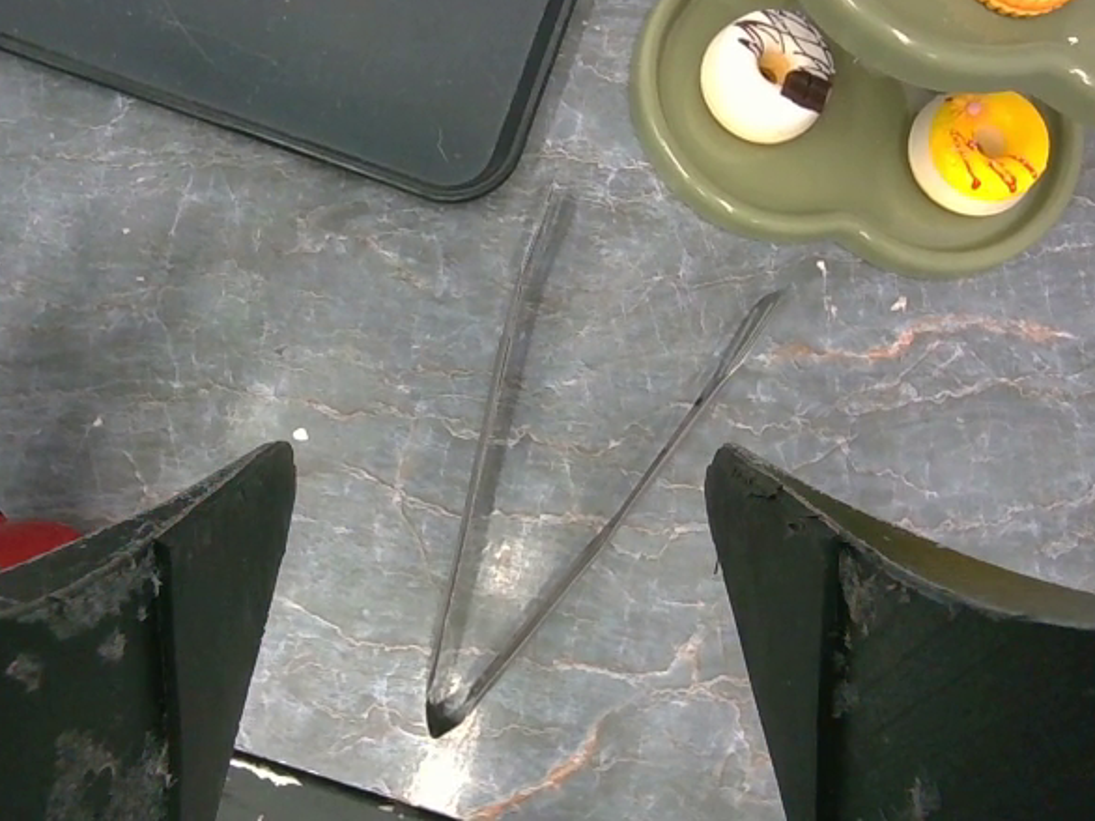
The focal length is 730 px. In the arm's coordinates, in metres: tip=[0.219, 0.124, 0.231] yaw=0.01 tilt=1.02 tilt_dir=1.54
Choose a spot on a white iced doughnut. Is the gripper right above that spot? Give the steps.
White iced doughnut: at (768, 64)
Spot straight below the gripper: (471, 469)
Gap right in the picture ≈ 0.156 m
Gap up in the picture ≈ 0.207 m
Picture right, in the arm's axes = (cos(yaw), sin(yaw)) = (cos(0.01), sin(0.01)) = (1.000, 0.010)
Picture up, in the arm's axes = (-sin(yaw), cos(yaw)) = (-0.010, 1.000)
Move = gap right × picture right + gap up × picture up = 0.156 × (1.000, 0.010) + 0.207 × (-0.010, 1.000) = (0.154, 0.209) m
Target = tip + move = (0.219, 0.124) + (0.154, 0.209) = (0.373, 0.333) m
Length of the move = √(0.154² + 0.209²) = 0.260 m
Lined up (within 0.02 m)? 0.260 ≥ 0.02, so no
